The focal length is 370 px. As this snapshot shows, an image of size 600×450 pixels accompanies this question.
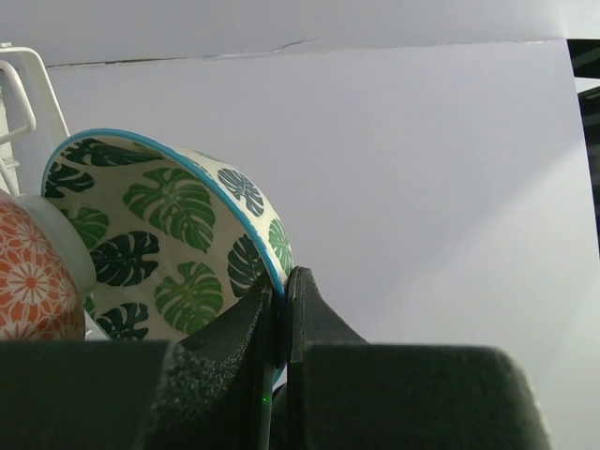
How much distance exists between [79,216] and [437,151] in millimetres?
590

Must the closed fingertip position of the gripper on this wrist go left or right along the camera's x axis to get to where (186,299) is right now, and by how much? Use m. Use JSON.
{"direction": "left", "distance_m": 0.052}

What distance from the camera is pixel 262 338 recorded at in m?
0.08

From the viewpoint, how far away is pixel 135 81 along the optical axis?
564 mm

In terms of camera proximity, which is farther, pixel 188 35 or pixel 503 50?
pixel 503 50

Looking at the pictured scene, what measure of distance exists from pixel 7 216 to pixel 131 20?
1.479ft

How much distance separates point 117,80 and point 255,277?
533mm

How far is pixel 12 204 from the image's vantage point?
0.12m

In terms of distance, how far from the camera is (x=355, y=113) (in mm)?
615

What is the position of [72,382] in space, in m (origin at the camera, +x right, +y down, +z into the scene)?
(-0.020, 0.013, 0.032)

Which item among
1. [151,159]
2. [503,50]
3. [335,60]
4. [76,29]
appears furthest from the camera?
[503,50]

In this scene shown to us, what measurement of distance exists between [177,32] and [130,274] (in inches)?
17.24

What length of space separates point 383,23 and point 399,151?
7.76 inches

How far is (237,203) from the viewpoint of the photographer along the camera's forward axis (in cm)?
11.9

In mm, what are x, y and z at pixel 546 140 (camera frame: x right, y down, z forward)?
(443, -164, 664)

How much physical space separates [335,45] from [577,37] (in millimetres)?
466

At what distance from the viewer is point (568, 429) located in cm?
68.3

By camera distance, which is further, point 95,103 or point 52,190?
point 95,103

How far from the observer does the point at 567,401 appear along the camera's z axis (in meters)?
0.68

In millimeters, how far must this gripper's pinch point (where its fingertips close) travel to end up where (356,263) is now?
483

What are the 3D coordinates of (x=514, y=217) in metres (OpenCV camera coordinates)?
(0.380, -0.022, 0.657)

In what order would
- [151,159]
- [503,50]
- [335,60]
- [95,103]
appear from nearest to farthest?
[151,159] < [95,103] < [335,60] < [503,50]

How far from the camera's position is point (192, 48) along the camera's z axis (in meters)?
0.55

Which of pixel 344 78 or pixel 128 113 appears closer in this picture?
pixel 128 113

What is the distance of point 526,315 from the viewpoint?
66.5cm

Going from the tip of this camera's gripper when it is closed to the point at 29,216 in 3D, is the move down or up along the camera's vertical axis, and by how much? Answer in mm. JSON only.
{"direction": "up", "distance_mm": 23}

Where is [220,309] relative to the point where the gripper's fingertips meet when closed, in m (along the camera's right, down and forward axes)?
(-0.034, 0.021, 0.032)
